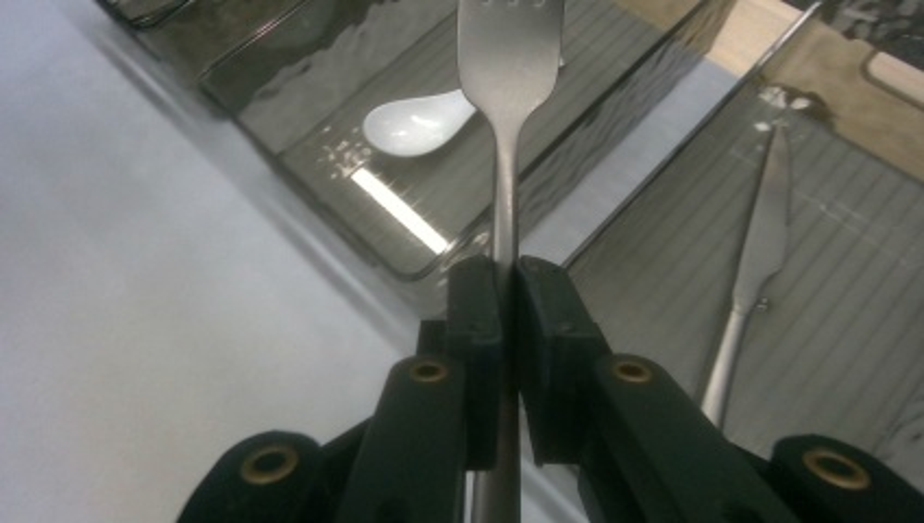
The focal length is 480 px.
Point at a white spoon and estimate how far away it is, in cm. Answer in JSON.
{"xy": [408, 125], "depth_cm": 27.7}
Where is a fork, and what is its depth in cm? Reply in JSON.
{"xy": [508, 27], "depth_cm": 9.5}
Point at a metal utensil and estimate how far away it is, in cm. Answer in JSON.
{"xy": [768, 229], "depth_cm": 25.3}
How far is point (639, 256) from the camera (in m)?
0.257
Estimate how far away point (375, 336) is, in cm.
25.3
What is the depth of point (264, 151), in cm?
21.1
